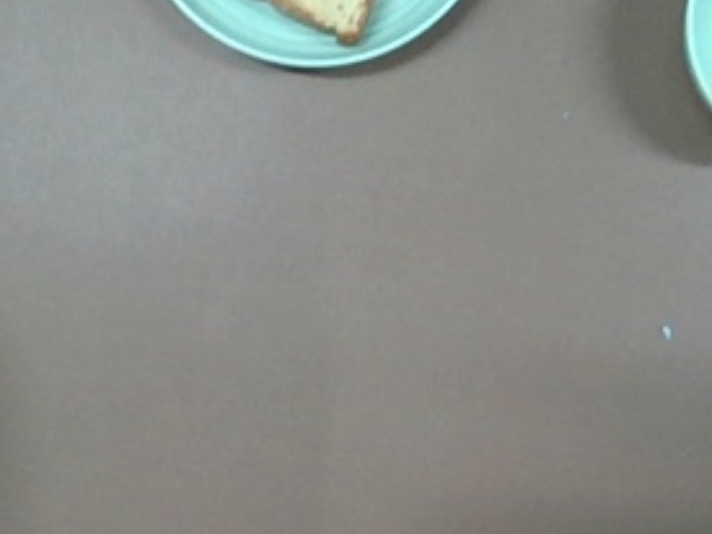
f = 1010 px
Next, the distance between the surface at [296, 63] and the surface at [684, 206]. Measure in cm.
Answer: 22.6cm.
What's the z-distance of the surface at [174, 252] from the camera? Measure in cm.
Answer: 57.5cm.
Distance from the surface at [664, 190] to the surface at [169, 226]? Measure in cm.
Answer: 27.6cm.
depth from camera for the surface at [462, 172]
Measure in cm.
Answer: 56.9cm.
